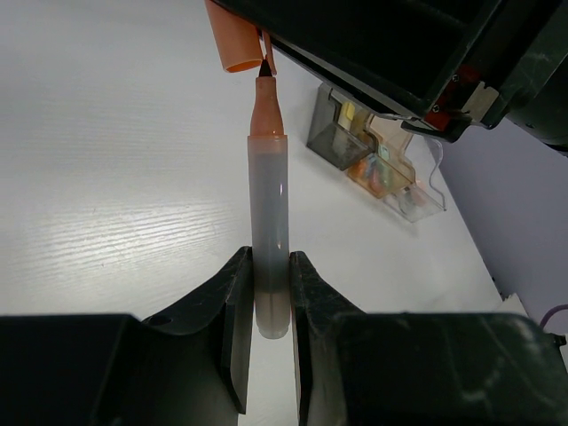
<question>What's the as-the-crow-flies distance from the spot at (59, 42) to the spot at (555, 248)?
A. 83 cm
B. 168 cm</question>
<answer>A</answer>
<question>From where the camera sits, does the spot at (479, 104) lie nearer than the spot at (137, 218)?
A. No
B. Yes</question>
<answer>B</answer>
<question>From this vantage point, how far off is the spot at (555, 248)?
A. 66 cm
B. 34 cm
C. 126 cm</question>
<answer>A</answer>
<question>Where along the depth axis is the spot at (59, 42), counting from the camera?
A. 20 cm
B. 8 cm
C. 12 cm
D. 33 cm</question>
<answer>D</answer>
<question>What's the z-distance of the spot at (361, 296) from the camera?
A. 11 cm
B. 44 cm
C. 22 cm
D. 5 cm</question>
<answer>B</answer>
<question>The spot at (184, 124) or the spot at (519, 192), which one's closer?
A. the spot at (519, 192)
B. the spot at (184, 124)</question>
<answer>B</answer>
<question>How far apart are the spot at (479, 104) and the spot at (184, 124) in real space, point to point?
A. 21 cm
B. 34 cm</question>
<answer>B</answer>
